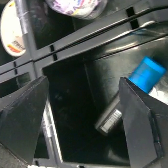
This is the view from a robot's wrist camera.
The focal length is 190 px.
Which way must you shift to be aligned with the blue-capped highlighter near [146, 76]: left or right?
Right
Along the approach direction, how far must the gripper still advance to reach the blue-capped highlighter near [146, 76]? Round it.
0.03 m
